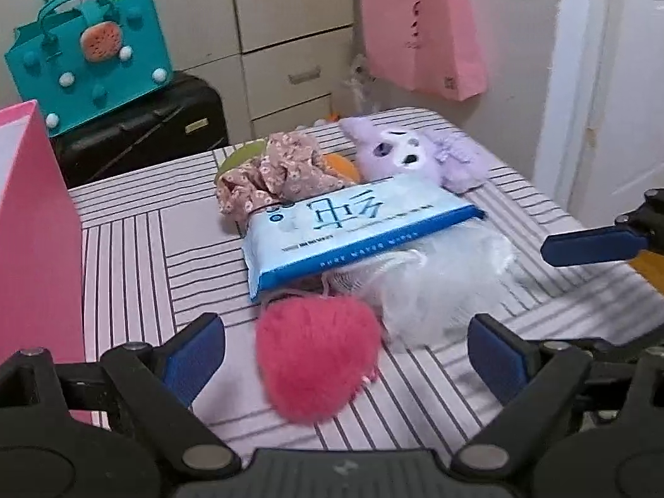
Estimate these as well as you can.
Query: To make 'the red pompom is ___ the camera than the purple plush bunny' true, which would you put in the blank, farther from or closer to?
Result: closer to
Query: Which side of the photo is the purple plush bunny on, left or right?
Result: right
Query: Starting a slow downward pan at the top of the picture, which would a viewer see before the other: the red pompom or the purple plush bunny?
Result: the purple plush bunny
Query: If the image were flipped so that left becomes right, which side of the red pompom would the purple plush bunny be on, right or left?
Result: left
